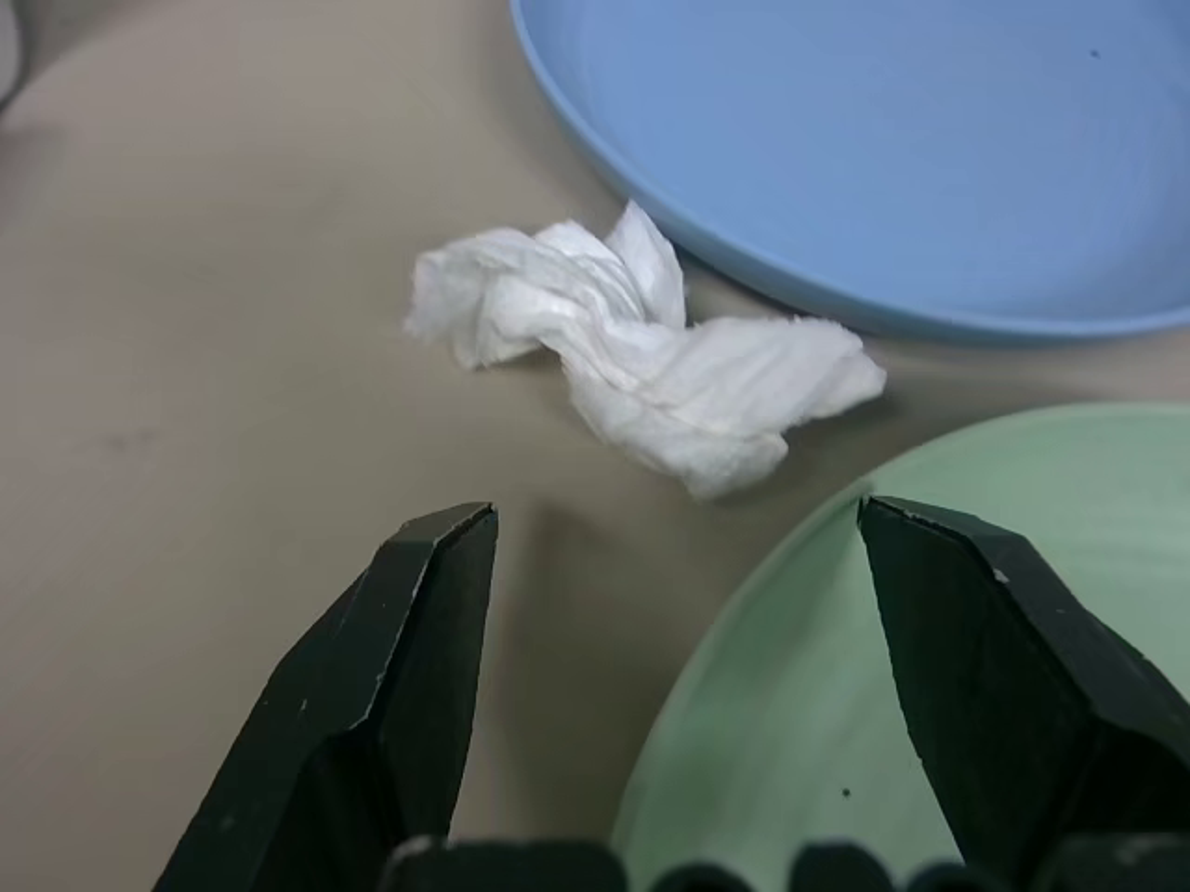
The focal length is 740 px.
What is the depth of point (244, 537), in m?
0.12
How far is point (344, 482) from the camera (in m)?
0.13
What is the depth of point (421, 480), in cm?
12.8
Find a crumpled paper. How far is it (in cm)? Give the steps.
Location: (633, 361)
Edges: (465, 238), (797, 424)
Size in pixels = √((797 - 465)² + (424 - 238)²) = 381 px
Real size ≈ 6.0 cm
Distance = focal length · real size / size in pixels = 740 · 6.0 / 381 = 11.7 cm
